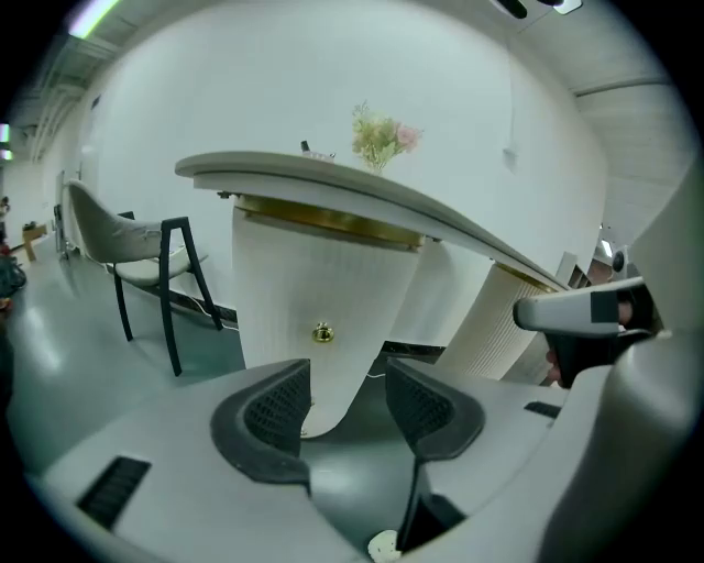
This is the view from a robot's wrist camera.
The distance from the camera to the spot at [491, 286] comes out to 0.54 metres.
Measured from the camera, the closer of the spot at [451, 266] and the spot at [373, 154] is the spot at [373, 154].
Seen from the camera, the spot at [201, 310] lies further off than the spot at [210, 348] by about 0.17 metres.
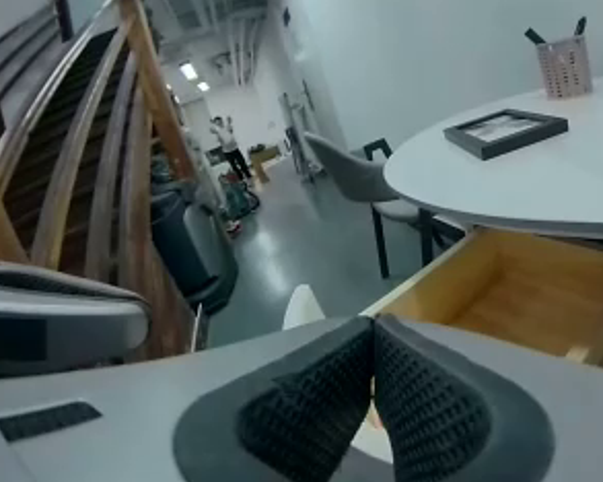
The distance from the camera to the spot at [406, 303] comes out to 0.39 metres.
Measured from the camera, the closer of the spot at [348, 95] and the spot at [350, 38] is the spot at [350, 38].
Seen from the camera, the spot at [344, 132] lies further off than the spot at [433, 417] by about 2.47 metres.
